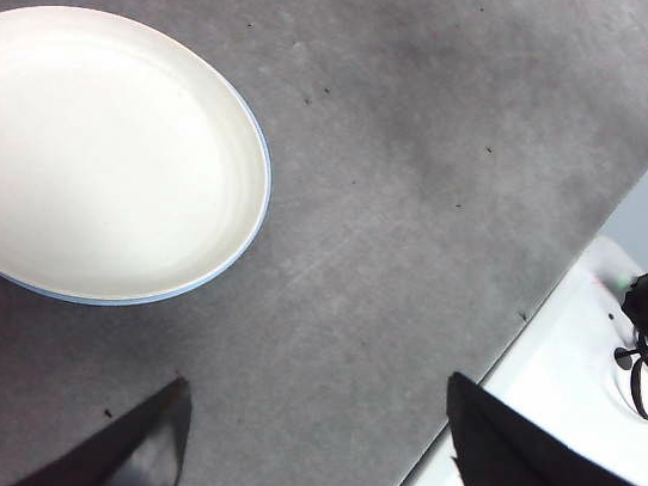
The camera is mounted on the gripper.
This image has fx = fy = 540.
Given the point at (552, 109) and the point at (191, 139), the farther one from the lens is the point at (552, 109).
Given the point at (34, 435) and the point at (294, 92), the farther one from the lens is the point at (294, 92).
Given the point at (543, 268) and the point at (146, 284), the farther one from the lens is the point at (543, 268).
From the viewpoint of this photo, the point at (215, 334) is 34 cm away.
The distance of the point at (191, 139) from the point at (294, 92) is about 12 cm.
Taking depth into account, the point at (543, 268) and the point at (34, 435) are 40 cm apart.
